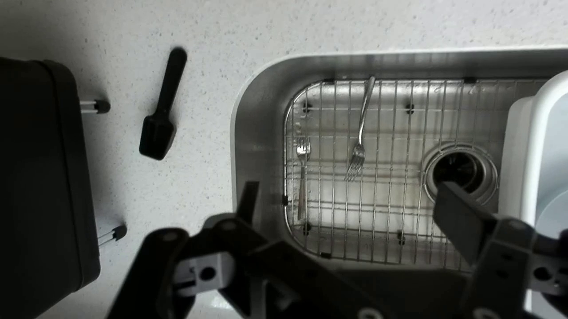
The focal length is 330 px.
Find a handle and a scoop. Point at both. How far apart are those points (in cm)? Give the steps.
Handle: pixel (178, 56), depth: about 42.3 cm
Scoop: pixel (158, 129), depth: about 42.8 cm
Difference in the image plane: about 9.8 cm
Depth difference = 42.8 - 42.3 = 0.5 cm
Total distance = sqrt(difference in the image plane^2 + depth difference^2) = sqrt(9.8^2 + 0.5^2) = 9.8 cm
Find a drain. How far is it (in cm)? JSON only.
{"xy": [462, 165], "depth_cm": 60.8}
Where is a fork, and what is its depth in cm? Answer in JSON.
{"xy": [357, 157], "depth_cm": 60.8}
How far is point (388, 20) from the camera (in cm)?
36.7
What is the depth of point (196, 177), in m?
0.459
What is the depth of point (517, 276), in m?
0.085
